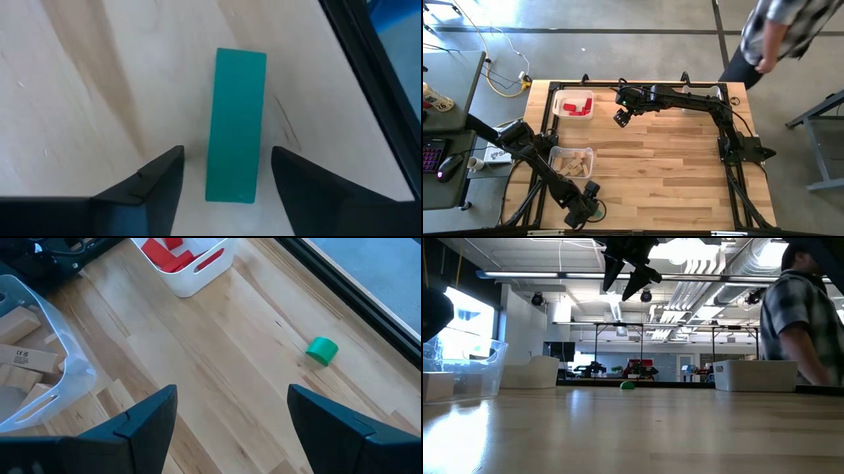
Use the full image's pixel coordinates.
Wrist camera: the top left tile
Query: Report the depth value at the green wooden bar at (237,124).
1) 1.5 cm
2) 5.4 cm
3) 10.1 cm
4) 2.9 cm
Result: 3) 10.1 cm
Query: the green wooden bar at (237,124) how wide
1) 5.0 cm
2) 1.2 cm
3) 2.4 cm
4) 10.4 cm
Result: 3) 2.4 cm
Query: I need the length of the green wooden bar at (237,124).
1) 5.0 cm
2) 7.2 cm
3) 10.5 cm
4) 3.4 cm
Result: 2) 7.2 cm
